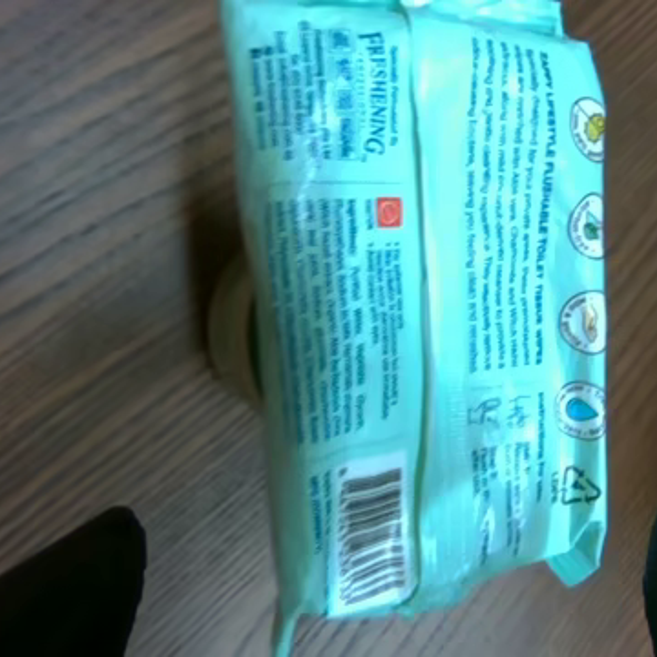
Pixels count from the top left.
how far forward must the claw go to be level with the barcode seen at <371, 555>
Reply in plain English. 7 millimeters in the pointing direction.
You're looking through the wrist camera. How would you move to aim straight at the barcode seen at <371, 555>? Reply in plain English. Move 2 millimeters to the left and 12 millimeters down.
